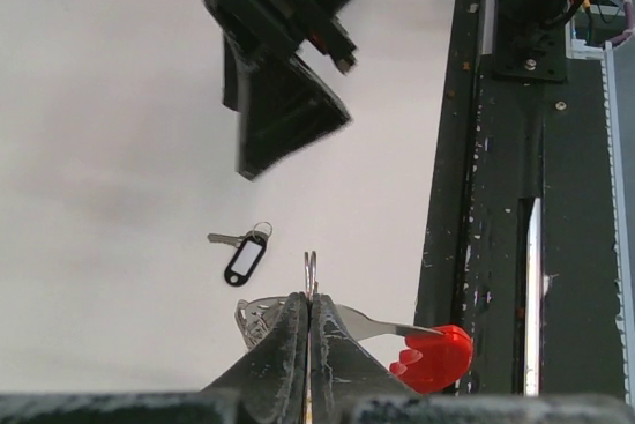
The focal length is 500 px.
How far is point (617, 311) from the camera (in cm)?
37.9
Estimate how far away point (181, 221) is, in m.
0.442
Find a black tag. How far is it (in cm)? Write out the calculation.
Pixel: (249, 252)
Edge pixels: (230, 285), (260, 234)
Apparent span = √((260 − 230)² + (285 − 234)²) = 59 px
Real span ≈ 5.1 cm
Depth = focal length × real span ÷ apparent span = 500 × 5.1 ÷ 59 = 43.2 cm
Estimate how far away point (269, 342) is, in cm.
10.5
